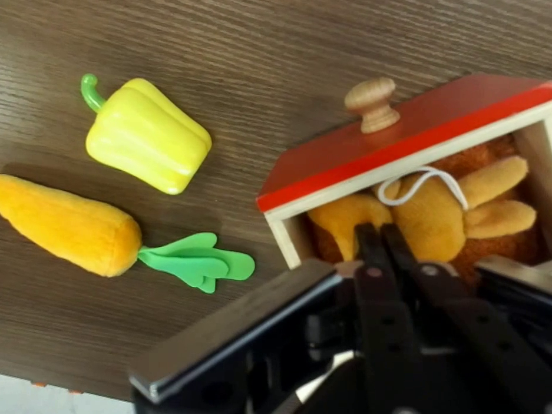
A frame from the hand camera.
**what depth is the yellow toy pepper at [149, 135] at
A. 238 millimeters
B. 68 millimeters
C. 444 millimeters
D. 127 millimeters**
A. 238 millimeters

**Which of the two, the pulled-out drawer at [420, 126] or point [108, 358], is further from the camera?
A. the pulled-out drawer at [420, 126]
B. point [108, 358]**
B. point [108, 358]

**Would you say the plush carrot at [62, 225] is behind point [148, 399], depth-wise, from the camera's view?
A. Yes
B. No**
A. Yes

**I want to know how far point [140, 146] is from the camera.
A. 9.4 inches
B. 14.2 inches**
A. 9.4 inches

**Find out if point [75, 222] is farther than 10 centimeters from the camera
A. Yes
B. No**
A. Yes

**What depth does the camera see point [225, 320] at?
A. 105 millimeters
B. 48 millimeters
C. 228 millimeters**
A. 105 millimeters

